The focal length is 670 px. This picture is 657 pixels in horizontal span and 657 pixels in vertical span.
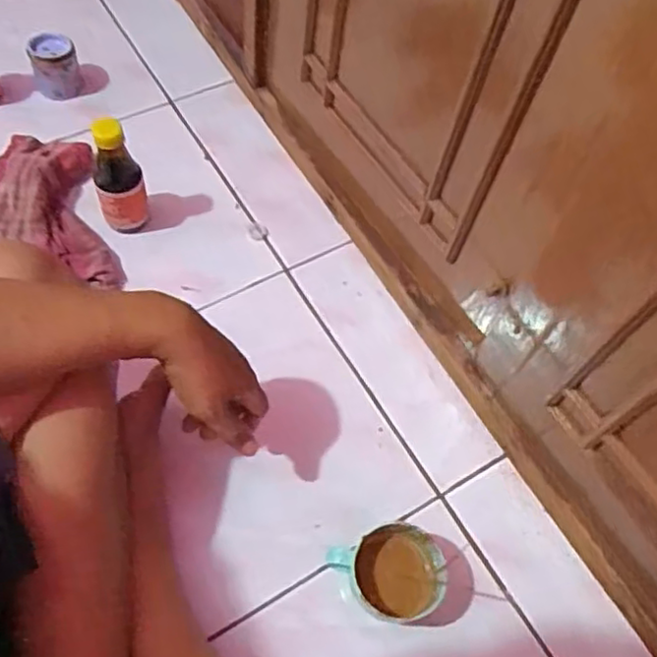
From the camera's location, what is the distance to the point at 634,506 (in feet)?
1.846

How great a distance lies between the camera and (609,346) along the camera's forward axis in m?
0.501

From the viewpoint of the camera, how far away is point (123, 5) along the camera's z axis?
120.3 cm

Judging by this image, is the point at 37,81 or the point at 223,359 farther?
the point at 37,81

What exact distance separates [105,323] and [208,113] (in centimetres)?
53.6

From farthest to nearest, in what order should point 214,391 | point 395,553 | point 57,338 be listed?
point 395,553
point 214,391
point 57,338

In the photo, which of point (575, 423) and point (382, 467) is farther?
point (382, 467)

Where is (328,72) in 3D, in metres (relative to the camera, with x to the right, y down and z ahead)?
(-0.001, -0.286, 0.754)

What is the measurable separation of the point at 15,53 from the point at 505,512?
1085 mm

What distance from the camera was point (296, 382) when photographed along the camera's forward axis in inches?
27.91

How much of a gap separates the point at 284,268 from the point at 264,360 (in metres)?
0.122

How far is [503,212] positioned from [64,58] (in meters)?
0.633

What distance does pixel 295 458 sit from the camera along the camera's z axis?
0.668 metres

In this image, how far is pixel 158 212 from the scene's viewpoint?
2.674 feet

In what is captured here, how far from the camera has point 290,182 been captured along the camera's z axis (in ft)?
2.903

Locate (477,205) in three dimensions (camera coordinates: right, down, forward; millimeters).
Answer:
(135, -112, 614)

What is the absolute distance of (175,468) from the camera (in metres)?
0.621

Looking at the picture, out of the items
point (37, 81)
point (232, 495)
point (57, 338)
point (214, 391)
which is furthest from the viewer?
point (37, 81)

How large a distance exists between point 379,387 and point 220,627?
0.948ft

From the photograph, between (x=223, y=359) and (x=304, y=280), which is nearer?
(x=223, y=359)

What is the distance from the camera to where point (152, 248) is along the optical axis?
80.0cm

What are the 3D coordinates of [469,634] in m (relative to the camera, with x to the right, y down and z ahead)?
(0.127, 0.276, 0.607)

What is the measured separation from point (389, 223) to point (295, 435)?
10.19 inches
